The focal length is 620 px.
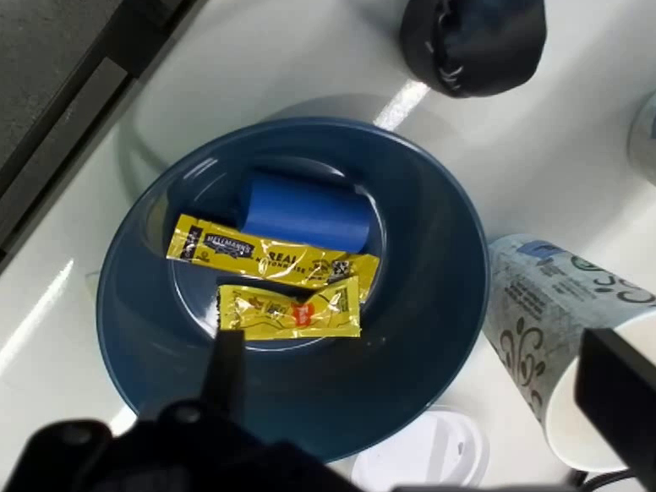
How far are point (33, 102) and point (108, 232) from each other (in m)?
0.900

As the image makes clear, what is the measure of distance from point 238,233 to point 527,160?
0.162 m

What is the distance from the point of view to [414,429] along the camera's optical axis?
0.398m

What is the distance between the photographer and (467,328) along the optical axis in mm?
305

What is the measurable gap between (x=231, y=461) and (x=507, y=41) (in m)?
0.216

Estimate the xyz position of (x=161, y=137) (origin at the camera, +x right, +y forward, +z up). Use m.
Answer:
(-0.078, 0.291, 0.051)

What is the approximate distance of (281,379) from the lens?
34.0 cm

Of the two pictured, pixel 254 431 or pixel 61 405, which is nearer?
pixel 254 431

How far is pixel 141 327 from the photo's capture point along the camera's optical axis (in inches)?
11.38

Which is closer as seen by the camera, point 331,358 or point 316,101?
point 316,101

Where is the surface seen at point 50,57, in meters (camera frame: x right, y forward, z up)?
(-0.472, 1.046, 0.321)

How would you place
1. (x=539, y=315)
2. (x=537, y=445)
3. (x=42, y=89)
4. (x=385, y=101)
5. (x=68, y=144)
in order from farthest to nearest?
(x=42, y=89) > (x=537, y=445) > (x=68, y=144) > (x=385, y=101) > (x=539, y=315)

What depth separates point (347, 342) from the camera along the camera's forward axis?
35.0 centimetres

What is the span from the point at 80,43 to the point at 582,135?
0.942 m

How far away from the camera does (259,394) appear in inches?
13.07

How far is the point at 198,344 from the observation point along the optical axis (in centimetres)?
32.7

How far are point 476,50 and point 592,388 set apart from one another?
0.484 feet

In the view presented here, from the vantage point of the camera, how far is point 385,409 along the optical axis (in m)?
0.320

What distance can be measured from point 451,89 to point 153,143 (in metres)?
0.137

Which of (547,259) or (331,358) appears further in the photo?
(331,358)

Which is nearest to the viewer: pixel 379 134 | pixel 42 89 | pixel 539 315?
pixel 379 134

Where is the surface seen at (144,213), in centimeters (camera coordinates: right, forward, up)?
(-7.5, 25.0, 1.3)

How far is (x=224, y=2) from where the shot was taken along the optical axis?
273 mm
